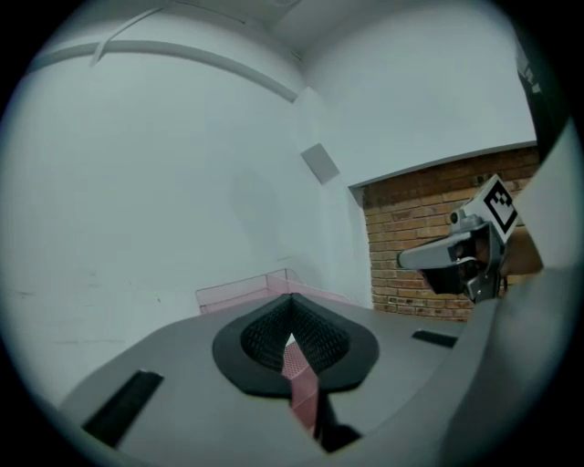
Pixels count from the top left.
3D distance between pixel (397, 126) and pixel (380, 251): 0.715 m
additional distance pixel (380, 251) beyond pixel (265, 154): 0.177 m
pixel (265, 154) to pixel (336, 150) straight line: 0.440 m
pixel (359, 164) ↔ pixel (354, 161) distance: 0.033 m
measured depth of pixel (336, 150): 0.736 m
